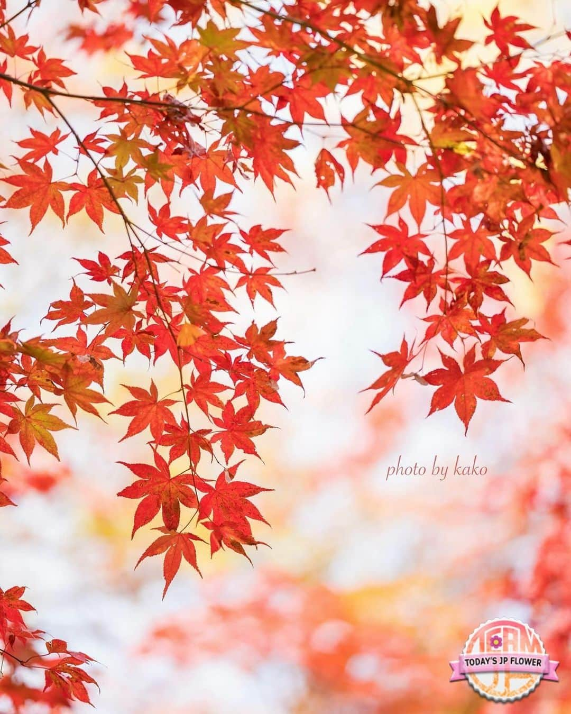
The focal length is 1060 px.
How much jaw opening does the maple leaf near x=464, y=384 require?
58 mm
